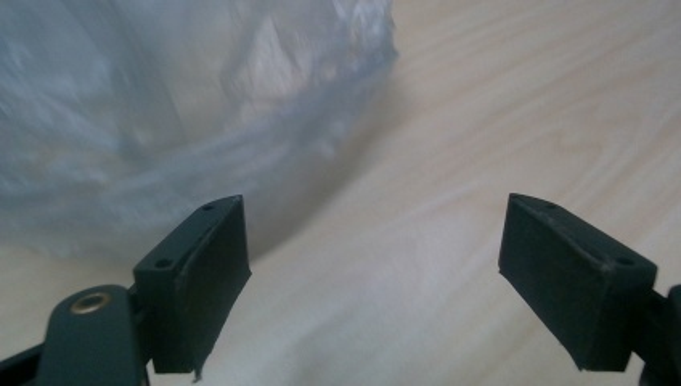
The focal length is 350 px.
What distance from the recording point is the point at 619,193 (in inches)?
7.45

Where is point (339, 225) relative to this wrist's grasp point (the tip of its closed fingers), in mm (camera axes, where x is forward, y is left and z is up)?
(72, 10, -10)

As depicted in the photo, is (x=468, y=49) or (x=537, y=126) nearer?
(x=537, y=126)

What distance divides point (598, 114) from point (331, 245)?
0.619 feet

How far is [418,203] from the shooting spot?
0.628 ft

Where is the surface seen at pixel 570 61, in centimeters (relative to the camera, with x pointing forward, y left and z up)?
(24.9, -16.6, 9.5)

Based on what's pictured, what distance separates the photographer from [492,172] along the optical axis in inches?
7.86

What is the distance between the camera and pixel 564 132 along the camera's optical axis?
212 mm

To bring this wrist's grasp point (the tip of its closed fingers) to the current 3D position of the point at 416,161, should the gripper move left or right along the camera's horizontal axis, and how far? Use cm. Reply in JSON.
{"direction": "right", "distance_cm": 3.5}

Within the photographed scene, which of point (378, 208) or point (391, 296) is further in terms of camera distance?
point (378, 208)

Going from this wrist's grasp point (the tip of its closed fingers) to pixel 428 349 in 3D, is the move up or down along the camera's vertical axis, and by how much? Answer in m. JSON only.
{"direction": "down", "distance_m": 0.060}

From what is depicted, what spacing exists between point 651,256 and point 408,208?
11.9 centimetres

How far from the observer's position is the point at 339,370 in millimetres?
147

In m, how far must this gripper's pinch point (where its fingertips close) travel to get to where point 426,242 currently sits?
0.076

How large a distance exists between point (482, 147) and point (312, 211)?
0.109 m

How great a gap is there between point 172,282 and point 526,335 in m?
0.150

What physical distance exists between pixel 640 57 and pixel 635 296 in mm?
273

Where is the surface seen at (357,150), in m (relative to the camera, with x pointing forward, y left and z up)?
(0.213, -0.010, 0.026)

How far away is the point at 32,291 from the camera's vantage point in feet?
0.547

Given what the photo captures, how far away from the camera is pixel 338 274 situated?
171mm

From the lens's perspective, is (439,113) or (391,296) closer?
(391,296)

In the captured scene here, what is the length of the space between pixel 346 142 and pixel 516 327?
0.436ft

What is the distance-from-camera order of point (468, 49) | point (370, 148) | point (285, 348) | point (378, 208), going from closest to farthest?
1. point (285, 348)
2. point (378, 208)
3. point (370, 148)
4. point (468, 49)

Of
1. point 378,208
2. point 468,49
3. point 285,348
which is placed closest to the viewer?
point 285,348

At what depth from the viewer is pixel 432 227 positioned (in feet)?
0.601

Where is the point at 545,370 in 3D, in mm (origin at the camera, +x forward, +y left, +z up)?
(143, -85, -73)

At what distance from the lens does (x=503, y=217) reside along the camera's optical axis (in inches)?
7.25
